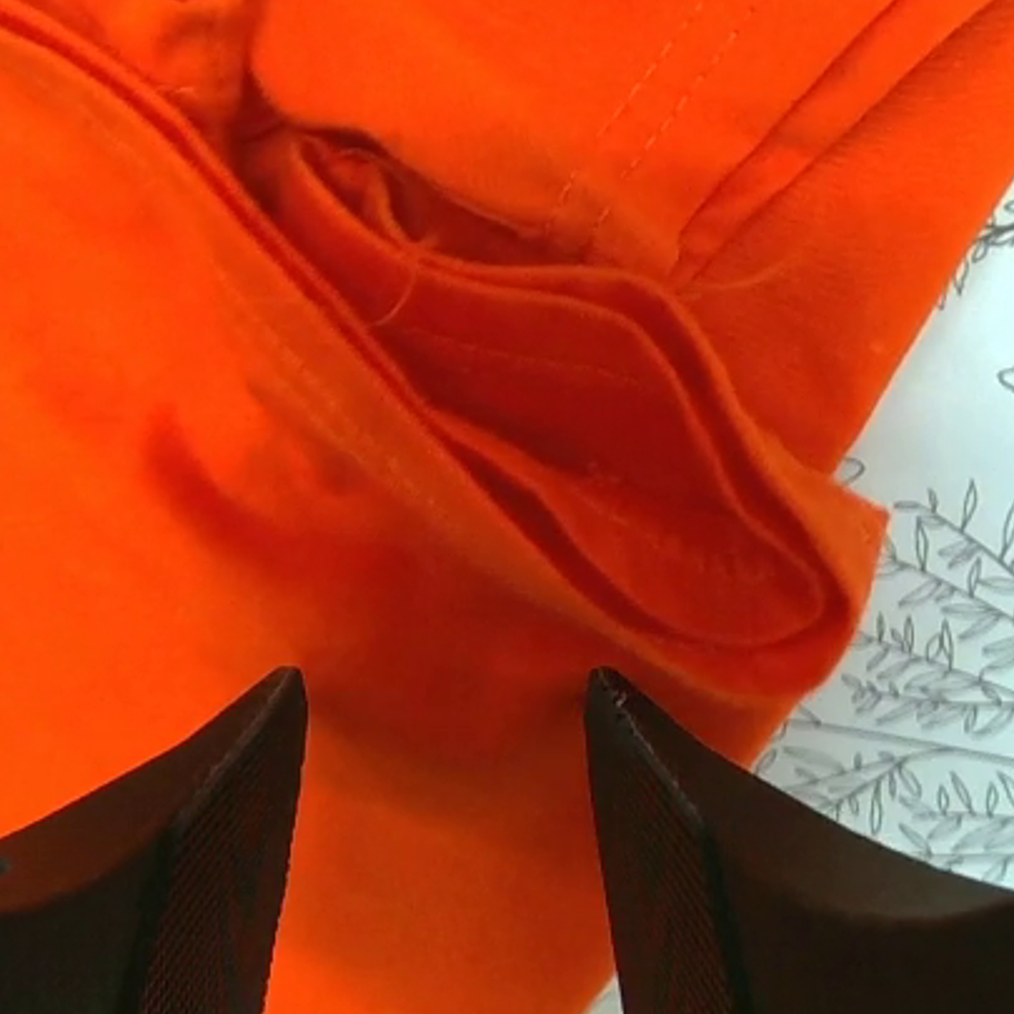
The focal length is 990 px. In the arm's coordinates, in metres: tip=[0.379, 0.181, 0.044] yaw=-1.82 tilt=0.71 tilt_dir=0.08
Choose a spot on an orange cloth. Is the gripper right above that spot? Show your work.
Orange cloth: at (91, 389)
Spot straight below the gripper: (456, 672)
Error right in the image ≈ -0.062 m
Error up in the image ≈ 0.043 m
Image right, in the arm's axes = (cos(yaw), sin(yaw)) = (cos(-1.82), sin(-1.82)) = (-0.247, -0.969)
Image up, in the arm's axes = (-sin(yaw), cos(yaw)) = (0.969, -0.247)
Move = error right · image right + error up · image up = -0.062 · (-0.247, -0.969) + 0.043 · (0.969, -0.247) = (0.057, 0.049) m
Goal = tip + move = (0.379, 0.181) + (0.057, 0.049) = (0.436, 0.230) m
Distance to move = √(0.057² + 0.049²) = 0.075 m
Lined up (within 0.02 m)? 0.075 ≥ 0.02, so no
